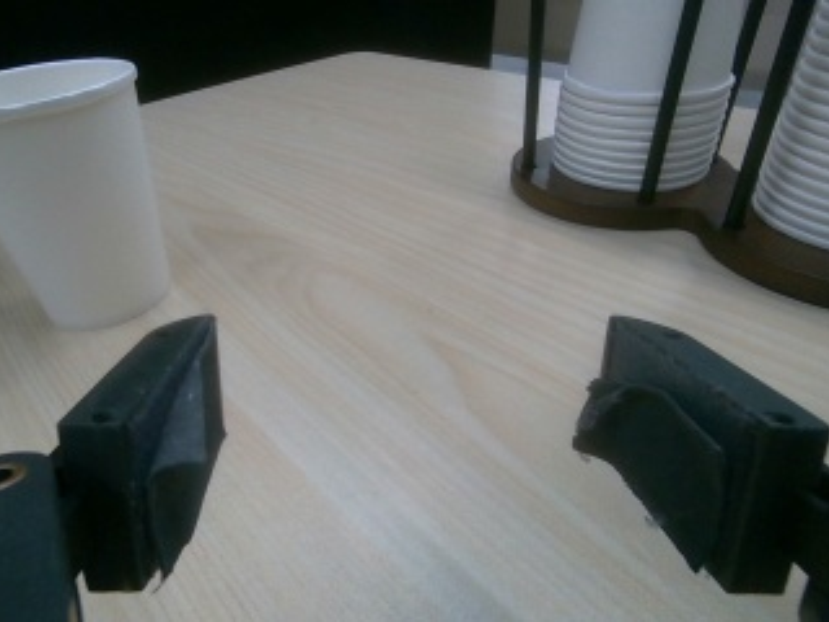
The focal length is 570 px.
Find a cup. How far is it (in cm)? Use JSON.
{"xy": [53, 195], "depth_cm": 19.7}
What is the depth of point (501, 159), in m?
0.342
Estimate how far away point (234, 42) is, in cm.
110.3
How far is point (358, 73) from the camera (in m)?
0.542
